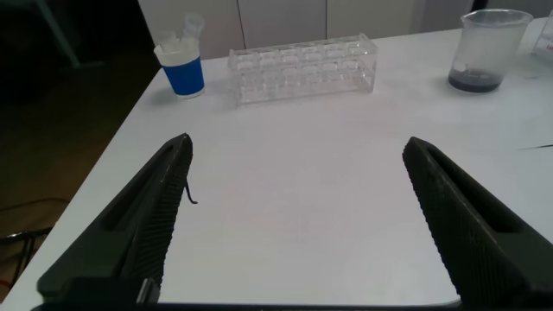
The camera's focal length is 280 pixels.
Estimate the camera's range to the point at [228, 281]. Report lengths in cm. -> 25
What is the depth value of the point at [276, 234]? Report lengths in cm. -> 28
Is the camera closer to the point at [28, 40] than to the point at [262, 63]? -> no
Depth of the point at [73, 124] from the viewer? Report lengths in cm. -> 209
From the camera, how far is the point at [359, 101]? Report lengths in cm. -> 45
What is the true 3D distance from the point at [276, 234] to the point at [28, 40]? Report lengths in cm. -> 369
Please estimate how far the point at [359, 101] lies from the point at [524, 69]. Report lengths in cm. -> 30
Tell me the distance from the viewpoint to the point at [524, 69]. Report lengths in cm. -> 47
